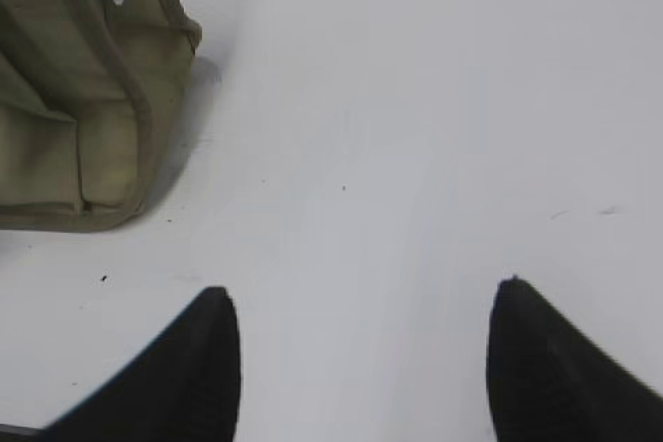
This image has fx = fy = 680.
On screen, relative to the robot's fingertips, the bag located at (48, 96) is higher.
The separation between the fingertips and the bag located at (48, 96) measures 323 millimetres.
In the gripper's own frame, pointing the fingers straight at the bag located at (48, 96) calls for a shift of 170 millimetres left and 34 millimetres down.
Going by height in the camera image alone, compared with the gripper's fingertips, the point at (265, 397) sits lower.
